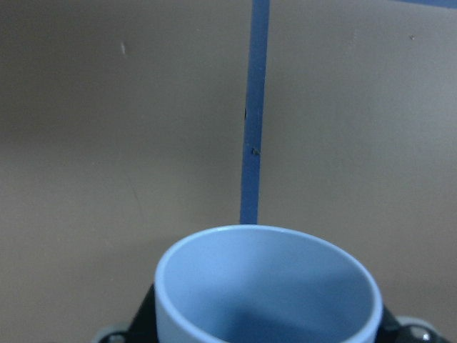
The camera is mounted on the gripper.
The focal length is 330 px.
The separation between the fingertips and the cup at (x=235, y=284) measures 1.7 cm.
